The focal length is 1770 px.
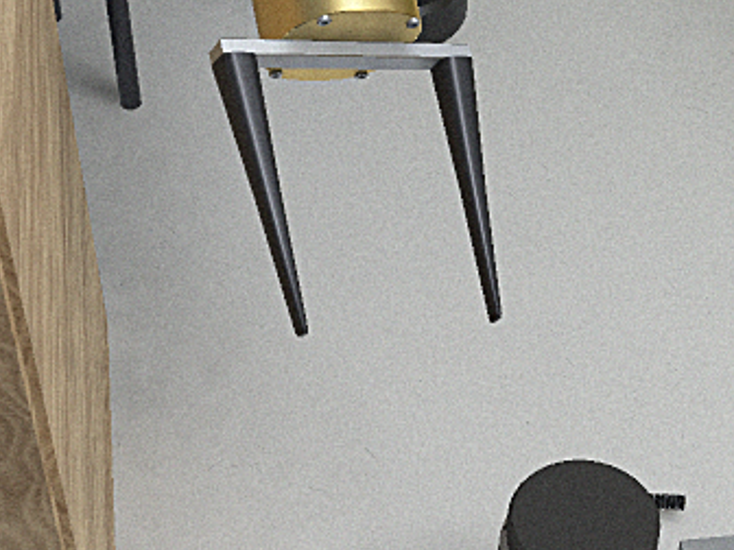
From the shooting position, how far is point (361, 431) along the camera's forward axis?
88.0 centimetres

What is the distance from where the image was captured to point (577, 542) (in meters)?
0.689

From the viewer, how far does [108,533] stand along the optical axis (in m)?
0.801

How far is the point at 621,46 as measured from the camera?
109.1 centimetres

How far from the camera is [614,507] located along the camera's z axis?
70.0cm

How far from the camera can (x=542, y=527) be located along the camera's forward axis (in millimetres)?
694

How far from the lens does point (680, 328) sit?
3.033 feet
